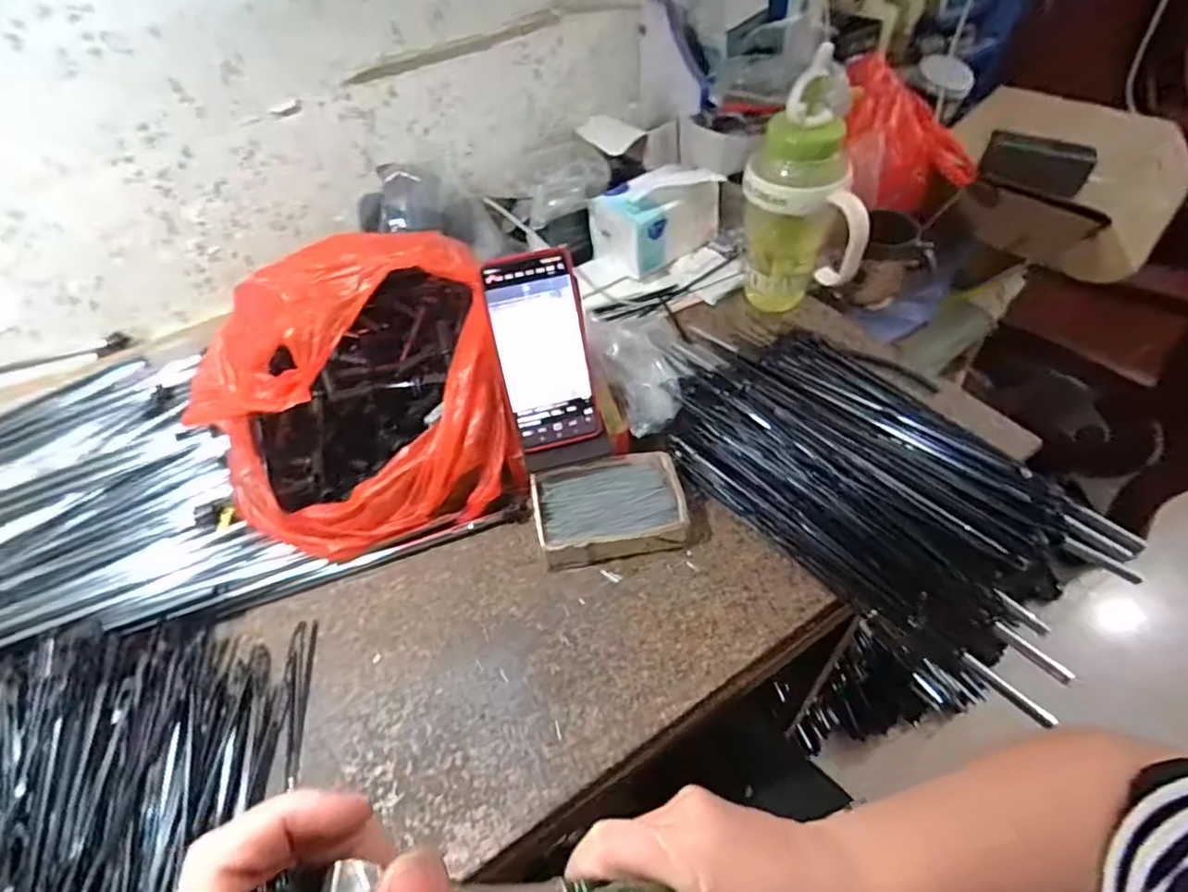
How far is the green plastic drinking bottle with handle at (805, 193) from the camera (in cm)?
65.6
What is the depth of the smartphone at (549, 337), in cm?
51.5
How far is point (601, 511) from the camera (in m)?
0.53
